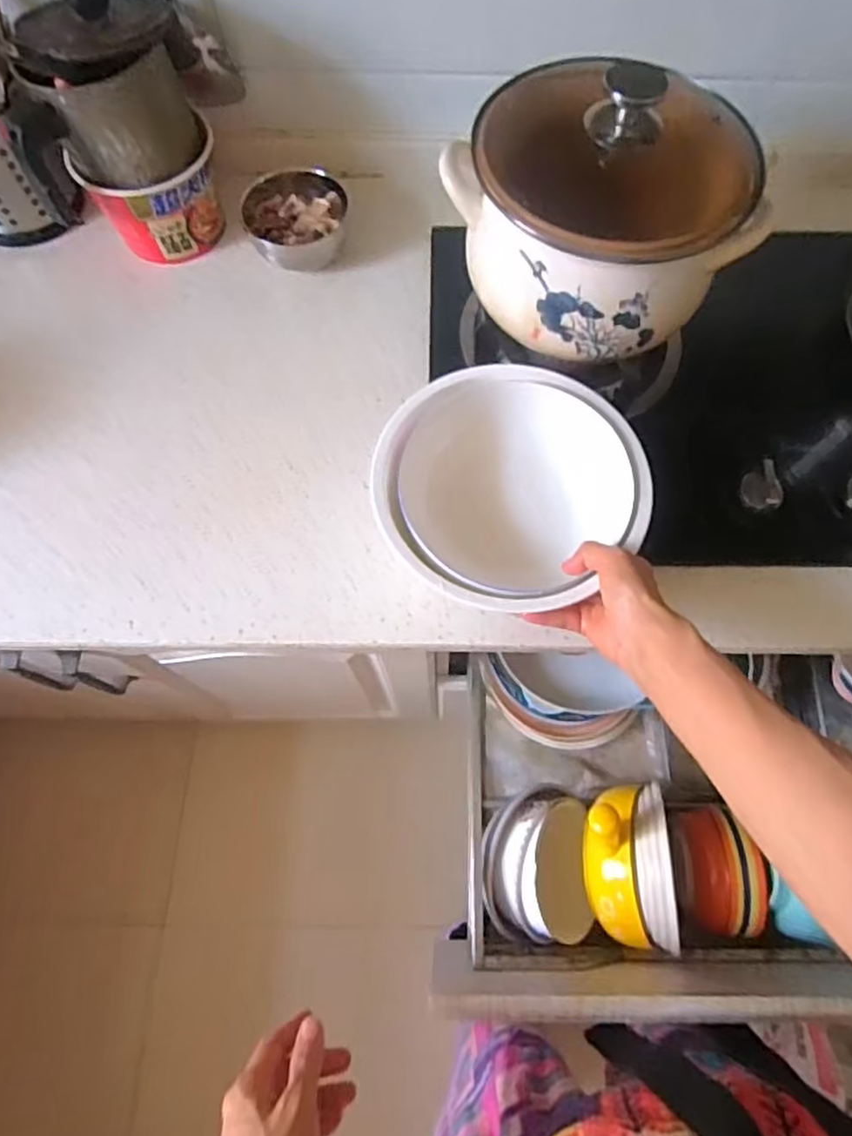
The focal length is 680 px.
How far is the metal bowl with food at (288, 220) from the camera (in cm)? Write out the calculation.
Edge pixels: (240, 213), (347, 213)
Real size ≈ 12.0 cm
Size in pixels = 347 − 240 = 107 px
Distance from the camera = focal length × real size ÷ size in pixels = 680 × 12.0 ÷ 107 = 76.3 cm
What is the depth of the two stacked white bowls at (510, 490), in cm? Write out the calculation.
Edge pixels: (369, 490), (653, 490)
Real size ≈ 24.3 cm
Size in pixels = 653 − 369 = 284 px
Distance from the camera = focal length × real size ÷ size in pixels = 680 × 24.3 ÷ 284 = 58.2 cm
